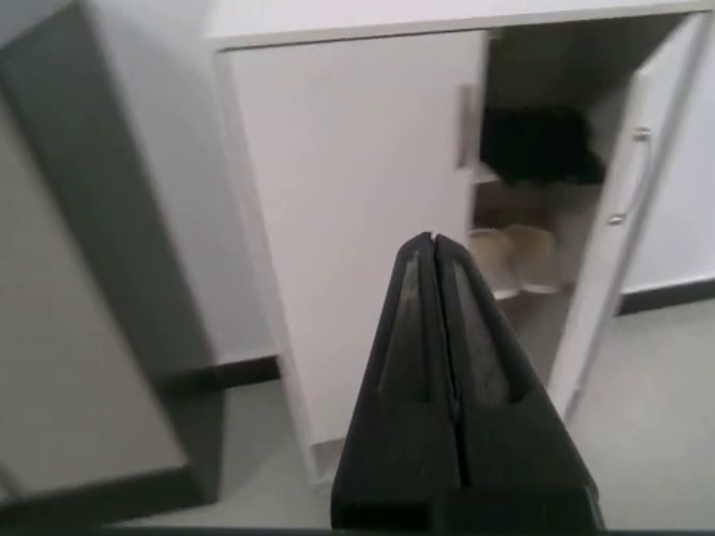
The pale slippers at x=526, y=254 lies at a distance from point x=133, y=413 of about 59.9 centimetres.
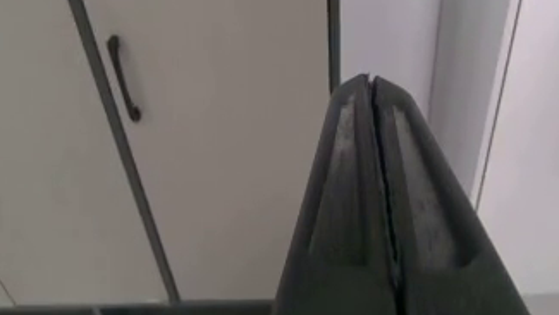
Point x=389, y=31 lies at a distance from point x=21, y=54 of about 49.2 centimetres.
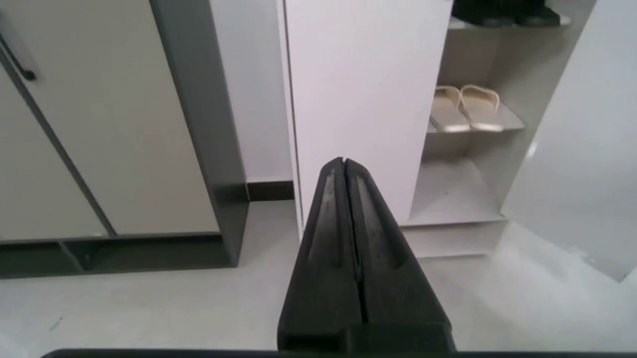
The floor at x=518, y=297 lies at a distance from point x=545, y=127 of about 39.7 centimetres.
